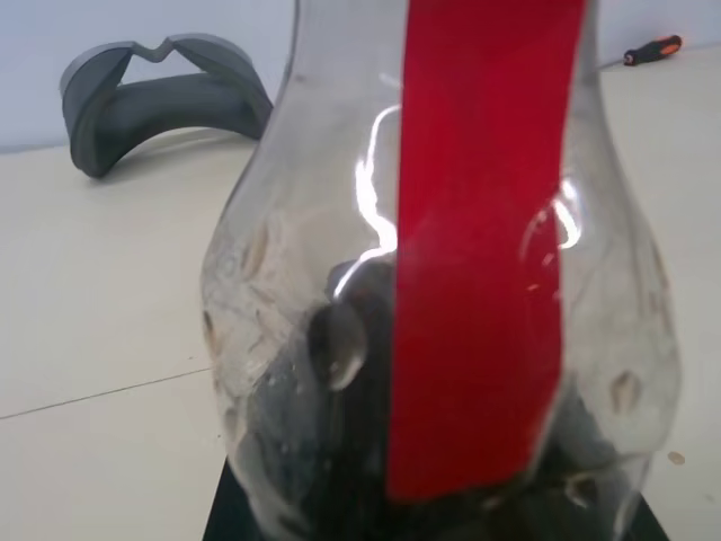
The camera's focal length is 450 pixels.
> Estimate the camera's range to the bottle located at column 293, row 293.
172 millimetres
> Estimate the camera's range to the spot at pixel column 36, row 384.
183 millimetres
> Estimate the camera's range to the spot at pixel column 474, row 482.
85 millimetres
> Estimate the camera's range to the spot at pixel column 17, row 139.
445 millimetres
> Estimate the camera's range to the spot at pixel column 621, row 303.
154 millimetres
